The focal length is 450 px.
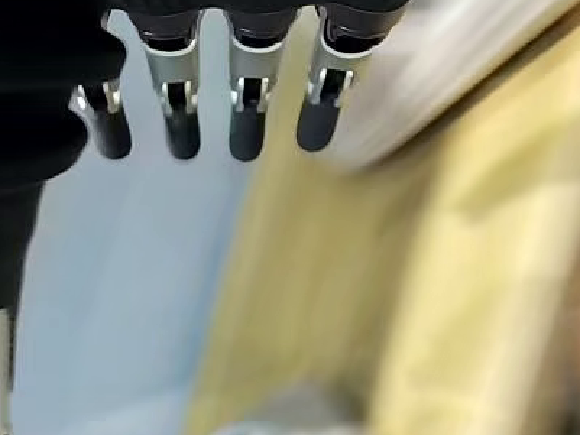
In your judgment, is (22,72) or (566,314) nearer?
(22,72)

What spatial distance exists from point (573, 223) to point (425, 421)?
84 millimetres

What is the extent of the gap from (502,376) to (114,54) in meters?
0.153

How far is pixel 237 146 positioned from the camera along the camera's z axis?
6.69 inches

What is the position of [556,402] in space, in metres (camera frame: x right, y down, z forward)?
(0.087, 0.062, 0.165)

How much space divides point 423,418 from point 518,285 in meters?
0.058

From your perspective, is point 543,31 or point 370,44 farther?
point 543,31

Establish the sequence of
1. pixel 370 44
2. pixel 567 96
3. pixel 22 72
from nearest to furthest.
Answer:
pixel 22 72 → pixel 370 44 → pixel 567 96

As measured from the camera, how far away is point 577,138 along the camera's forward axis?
168 mm

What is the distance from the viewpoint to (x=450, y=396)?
0.167 meters

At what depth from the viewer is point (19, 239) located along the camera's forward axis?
0.212 ft

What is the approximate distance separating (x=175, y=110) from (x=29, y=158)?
0.106 meters

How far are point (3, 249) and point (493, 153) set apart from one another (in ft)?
0.613

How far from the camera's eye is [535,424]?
15.9cm

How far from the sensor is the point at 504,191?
7.35 inches

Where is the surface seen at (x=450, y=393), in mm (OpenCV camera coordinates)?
(55, 62, 168)

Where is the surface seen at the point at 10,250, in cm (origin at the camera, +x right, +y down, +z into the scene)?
(-4.2, 0.5, 6.3)

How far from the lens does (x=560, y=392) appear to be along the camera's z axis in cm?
16.6

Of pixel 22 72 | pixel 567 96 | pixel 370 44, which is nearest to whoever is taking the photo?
pixel 22 72

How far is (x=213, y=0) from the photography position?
0.078 m

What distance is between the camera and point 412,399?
182mm

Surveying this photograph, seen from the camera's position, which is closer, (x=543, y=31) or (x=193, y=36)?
(x=193, y=36)

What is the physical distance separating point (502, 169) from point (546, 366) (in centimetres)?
7.4
